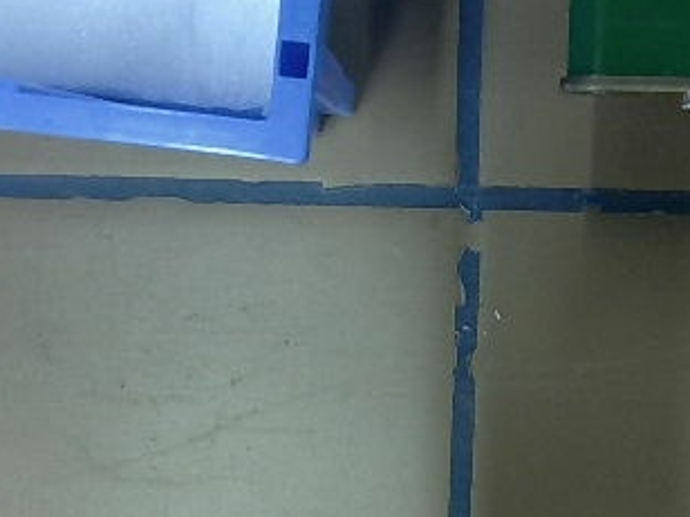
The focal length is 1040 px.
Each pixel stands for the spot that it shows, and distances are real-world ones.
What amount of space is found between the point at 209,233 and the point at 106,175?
50mm

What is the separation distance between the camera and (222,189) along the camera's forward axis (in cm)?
45.8

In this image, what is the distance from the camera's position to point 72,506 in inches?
18.61

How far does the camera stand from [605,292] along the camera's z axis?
447 millimetres

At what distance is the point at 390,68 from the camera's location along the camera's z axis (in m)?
0.449

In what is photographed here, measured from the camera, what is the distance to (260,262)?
1.505 ft

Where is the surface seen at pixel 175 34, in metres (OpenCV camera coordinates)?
(-0.066, -0.087, 0.424)

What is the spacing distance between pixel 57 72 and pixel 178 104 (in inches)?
1.94

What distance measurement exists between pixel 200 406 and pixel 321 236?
0.094 metres

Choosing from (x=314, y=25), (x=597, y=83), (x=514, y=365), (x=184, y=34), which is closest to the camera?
(x=314, y=25)

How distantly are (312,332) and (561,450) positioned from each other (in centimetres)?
12.3

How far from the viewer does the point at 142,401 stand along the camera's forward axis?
467 mm

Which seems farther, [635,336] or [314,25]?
[635,336]

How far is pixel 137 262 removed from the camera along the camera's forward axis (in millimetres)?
463

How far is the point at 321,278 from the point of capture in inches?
18.00

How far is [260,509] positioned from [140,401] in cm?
7.3

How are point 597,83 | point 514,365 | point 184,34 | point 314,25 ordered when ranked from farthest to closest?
point 514,365 > point 184,34 > point 597,83 > point 314,25

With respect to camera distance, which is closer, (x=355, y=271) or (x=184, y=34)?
(x=184, y=34)

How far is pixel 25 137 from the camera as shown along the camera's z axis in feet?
1.520

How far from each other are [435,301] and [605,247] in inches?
3.04

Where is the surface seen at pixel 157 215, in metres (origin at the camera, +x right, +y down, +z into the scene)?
(-0.081, -0.018, 0.461)

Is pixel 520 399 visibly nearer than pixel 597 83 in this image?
No

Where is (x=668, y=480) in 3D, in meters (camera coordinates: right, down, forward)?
(0.145, 0.099, 0.450)
